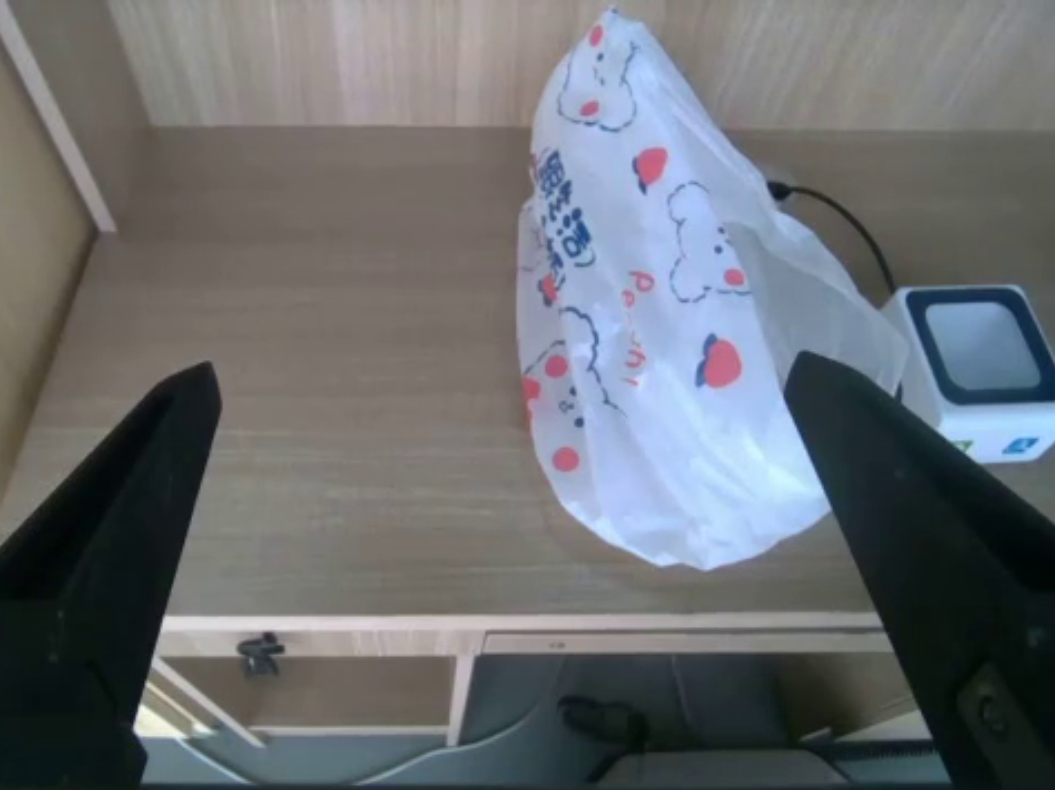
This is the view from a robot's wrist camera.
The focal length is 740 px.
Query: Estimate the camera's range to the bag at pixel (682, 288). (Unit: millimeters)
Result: approx. 408 millimeters
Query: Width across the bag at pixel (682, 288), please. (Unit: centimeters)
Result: approx. 28.7 centimeters
